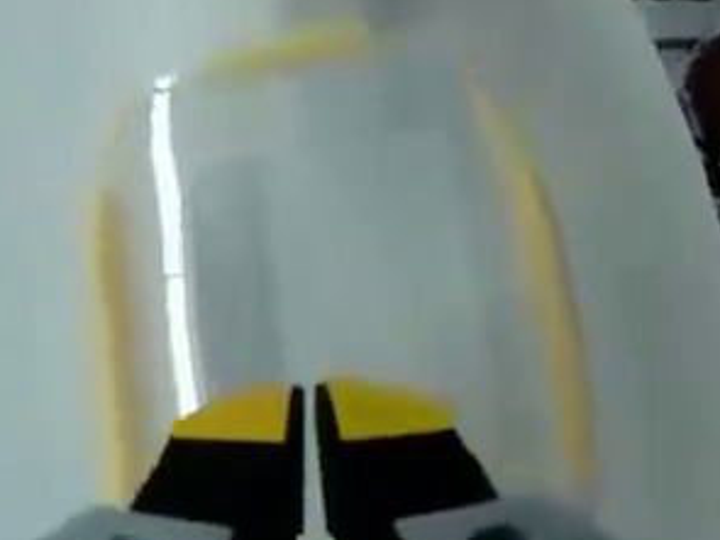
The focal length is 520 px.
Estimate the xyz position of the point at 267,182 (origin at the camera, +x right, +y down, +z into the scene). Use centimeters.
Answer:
(-4.3, -4.1, 23.7)

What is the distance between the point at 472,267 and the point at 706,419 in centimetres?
15.9

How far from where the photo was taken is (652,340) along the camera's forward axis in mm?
225

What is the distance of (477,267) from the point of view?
0.231 m

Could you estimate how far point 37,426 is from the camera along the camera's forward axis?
0.725 ft

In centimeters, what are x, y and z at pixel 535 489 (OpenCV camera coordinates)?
(8.3, 10.7, 21.7)

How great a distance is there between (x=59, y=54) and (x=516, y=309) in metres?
0.287

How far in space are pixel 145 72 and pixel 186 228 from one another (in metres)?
0.093

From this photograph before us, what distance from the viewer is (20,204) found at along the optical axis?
0.236m

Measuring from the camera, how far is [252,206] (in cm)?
23.5

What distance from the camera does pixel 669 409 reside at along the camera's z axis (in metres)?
0.221

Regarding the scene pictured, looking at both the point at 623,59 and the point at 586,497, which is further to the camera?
the point at 623,59

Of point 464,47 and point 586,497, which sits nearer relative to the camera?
point 586,497

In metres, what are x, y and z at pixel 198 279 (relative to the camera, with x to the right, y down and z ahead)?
(-0.074, 0.006, 0.231)

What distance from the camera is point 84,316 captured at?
229mm

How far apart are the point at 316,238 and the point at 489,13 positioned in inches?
6.02

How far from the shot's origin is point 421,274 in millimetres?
231

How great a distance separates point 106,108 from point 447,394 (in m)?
0.225

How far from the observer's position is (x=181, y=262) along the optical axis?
23.2 centimetres
